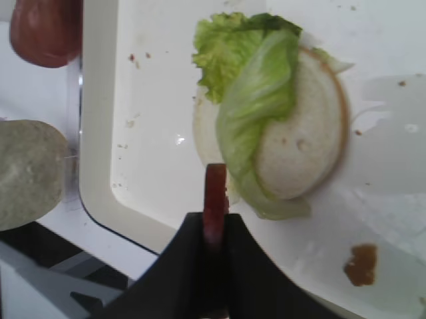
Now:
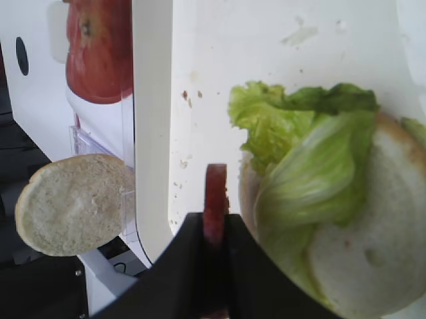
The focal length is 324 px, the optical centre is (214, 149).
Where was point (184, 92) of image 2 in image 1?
[131, 55]
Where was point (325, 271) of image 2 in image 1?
[267, 169]
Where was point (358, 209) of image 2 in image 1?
[291, 106]
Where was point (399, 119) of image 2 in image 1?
[310, 49]
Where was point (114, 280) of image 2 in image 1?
[36, 275]
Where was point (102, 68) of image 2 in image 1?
[54, 24]
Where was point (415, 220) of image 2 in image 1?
[327, 108]
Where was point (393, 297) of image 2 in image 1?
[316, 170]
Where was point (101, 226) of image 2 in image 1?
[36, 197]
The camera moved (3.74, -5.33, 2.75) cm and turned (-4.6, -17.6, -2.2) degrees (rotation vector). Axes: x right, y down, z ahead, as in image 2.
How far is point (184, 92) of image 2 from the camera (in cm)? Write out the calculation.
Same point in image 1: (131, 55)
Lens distortion: small
With the camera's turn undone = (131, 55) rotated by (4.6, 17.6, 2.2) degrees = (236, 28)
Shift in y = 28 − 92 = -64 px
Pixels from centre = 28 − 149 = -121 px
Depth = (focal length × move down − pixels from centre × move ahead) / shift = (324 × (-5.33) − (-121) × 2.75) / (-64) = (-1726.92 − (-332.75)) / (-64) = -1394.17 / (-64) = 21.8 cm
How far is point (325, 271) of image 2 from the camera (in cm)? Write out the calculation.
Same point in image 1: (267, 169)
Lens distortion: small
With the camera's turn undone = (267, 169) rotated by (4.6, 17.6, 2.2) degrees = (378, 148)
Shift in y = 148 − 271 = -123 px
Pixels from centre = 148 − 149 = -1 px
Depth = (focal length × move down − pixels from centre × move ahead) / shift = (324 × (-5.33) − (-1) × 2.75) / (-123) = (-1726.92 − (-2.75)) / (-123) = -1724.17 / (-123) = 14.0 cm
